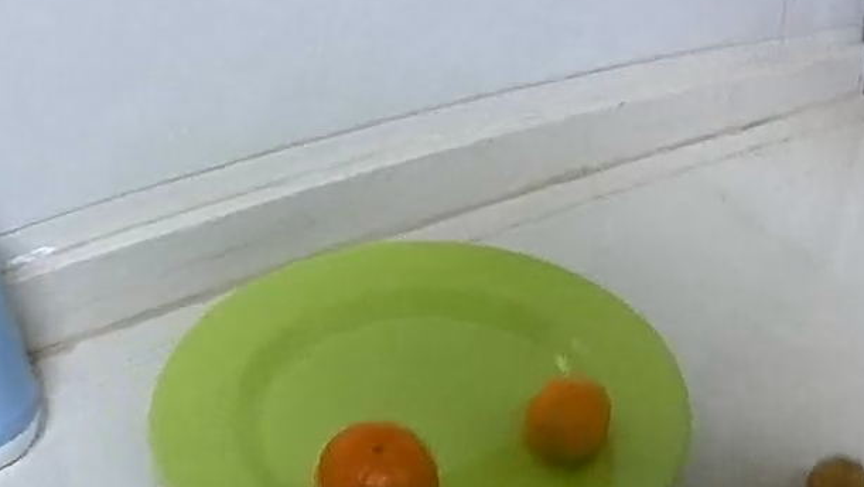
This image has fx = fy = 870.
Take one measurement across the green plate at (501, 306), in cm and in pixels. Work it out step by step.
Real size ≈ 21.8 cm
Opposite edges: (149, 418), (690, 436)
Size in pixels = sqrt((690 - 149)^2 + (436 - 418)^2) = 541 px
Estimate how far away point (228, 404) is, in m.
0.366
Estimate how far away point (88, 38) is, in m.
0.371
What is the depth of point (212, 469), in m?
0.332
